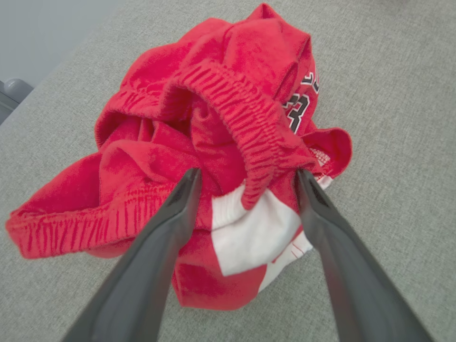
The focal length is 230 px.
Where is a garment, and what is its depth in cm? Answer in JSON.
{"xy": [219, 93], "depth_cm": 8.9}
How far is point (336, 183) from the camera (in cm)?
16.1
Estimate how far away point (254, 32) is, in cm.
11.0
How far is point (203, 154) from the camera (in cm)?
10.6
